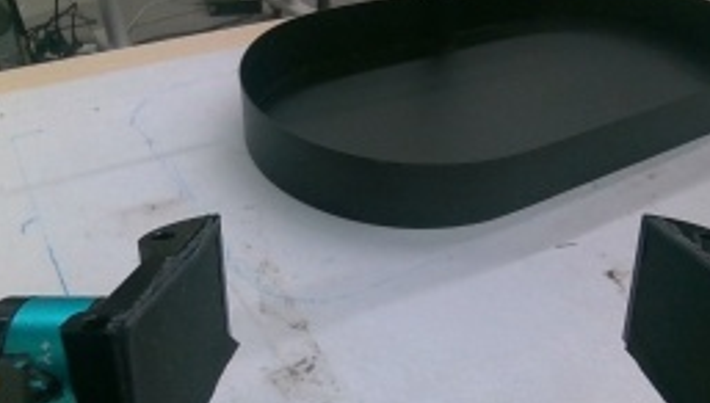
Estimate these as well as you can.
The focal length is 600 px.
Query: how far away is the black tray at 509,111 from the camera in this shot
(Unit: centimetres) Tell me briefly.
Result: Roughly 31.3 cm.
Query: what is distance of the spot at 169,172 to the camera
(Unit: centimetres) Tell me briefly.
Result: Roughly 26.5 cm.
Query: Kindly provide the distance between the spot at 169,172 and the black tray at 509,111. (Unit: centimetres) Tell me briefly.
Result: Somewhere around 17.1 cm.
